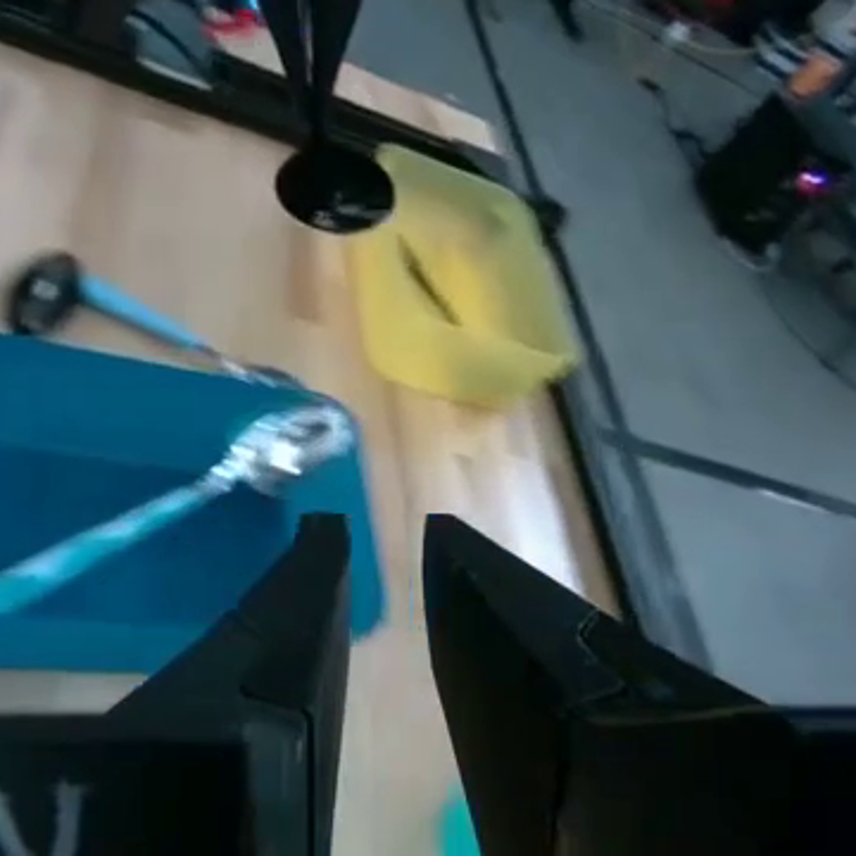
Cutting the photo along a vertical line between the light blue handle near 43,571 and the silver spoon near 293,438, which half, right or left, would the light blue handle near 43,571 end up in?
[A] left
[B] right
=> [A] left
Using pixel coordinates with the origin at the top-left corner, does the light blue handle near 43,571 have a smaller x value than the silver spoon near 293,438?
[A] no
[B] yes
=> [B] yes
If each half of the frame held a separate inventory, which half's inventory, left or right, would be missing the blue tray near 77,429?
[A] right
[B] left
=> [A] right
